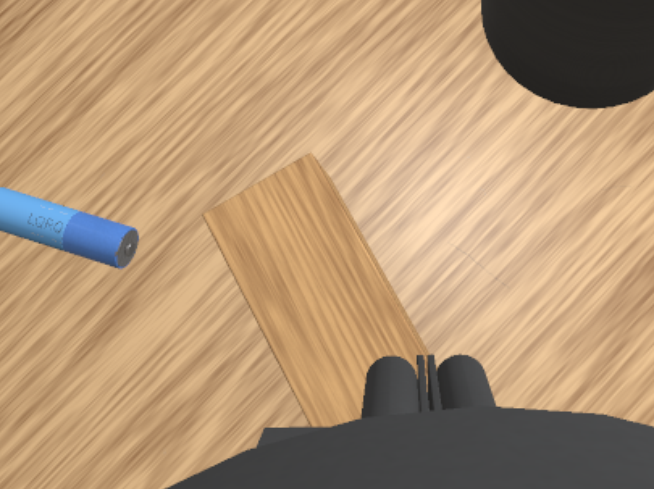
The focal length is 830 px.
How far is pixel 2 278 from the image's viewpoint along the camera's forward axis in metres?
0.30

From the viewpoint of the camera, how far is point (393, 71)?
0.28 meters

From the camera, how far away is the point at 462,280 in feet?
0.88

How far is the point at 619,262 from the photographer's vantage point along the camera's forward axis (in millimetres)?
260

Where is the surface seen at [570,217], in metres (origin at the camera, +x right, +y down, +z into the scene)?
(0.080, -0.009, 0.265)

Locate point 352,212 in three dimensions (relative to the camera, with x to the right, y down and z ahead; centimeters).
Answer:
(0.9, -1.1, 27.9)

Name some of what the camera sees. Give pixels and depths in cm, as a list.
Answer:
- block (314, 288): 24.2 cm
- battery (60, 228): 28.1 cm

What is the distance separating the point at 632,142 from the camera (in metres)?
0.27

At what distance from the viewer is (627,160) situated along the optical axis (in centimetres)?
26.5

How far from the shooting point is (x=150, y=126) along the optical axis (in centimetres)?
29.6

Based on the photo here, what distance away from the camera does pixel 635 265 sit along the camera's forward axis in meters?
0.26
